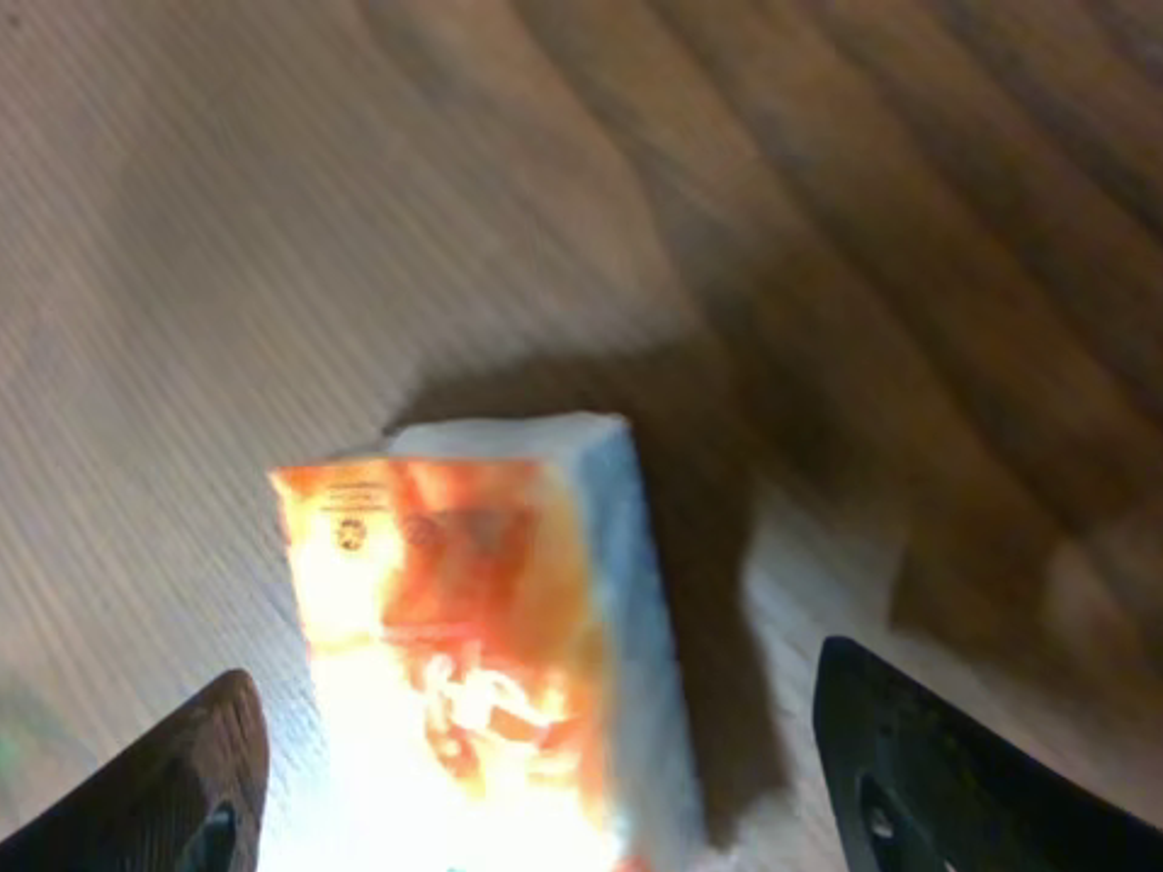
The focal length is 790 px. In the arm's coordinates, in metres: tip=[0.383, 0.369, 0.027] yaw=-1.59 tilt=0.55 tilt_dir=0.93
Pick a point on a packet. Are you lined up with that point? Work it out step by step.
Packet: at (467, 535)
Spot straight below the gripper: (526, 712)
Gap right in the picture ≈ -0.007 m
Gap up in the picture ≈ 0.022 m
Picture right, in the arm's axes = (cos(yaw), sin(yaw)) = (cos(-1.59), sin(-1.59)) = (-0.019, -1.000)
Picture up, in the arm's axes = (-sin(yaw), cos(yaw)) = (1.000, -0.019)
Move = gap right · picture right + gap up · picture up = -0.007 · (-0.019, -1.000) + 0.022 · (1.000, -0.019) = (0.022, 0.007) m
Target = tip + move = (0.383, 0.369) + (0.022, 0.007) = (0.405, 0.376) m
Distance to move = √(0.022² + 0.007²) = 0.023 m
Lined up (within 0.02 m)? 0.023 ≥ 0.02, so no
